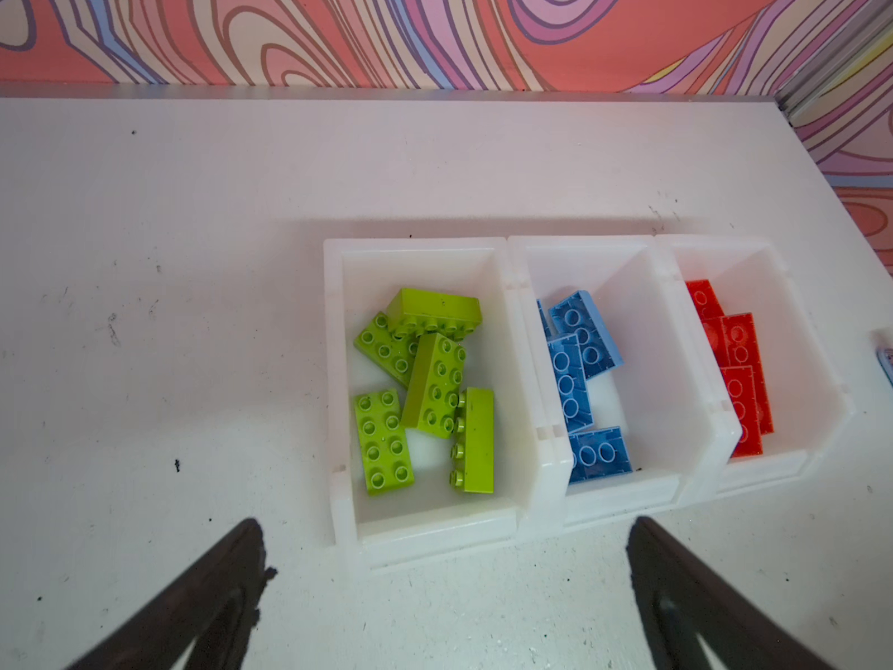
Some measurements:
After giving the photo a quarter turn to the left, is the gripper below or above the small red studded plastic brick located at (738, 375)?
below
If someone pokes the right side of the small blue brick located at (574, 315) from the camera's perspective, does it slide farther or closer with respect to the lime green lego located at (381, 434)?
closer
From the camera's view, is the claim 'the small red studded plastic brick located at (738, 375) is not right of the lime green lego located at (381, 434)' mistaken?
yes
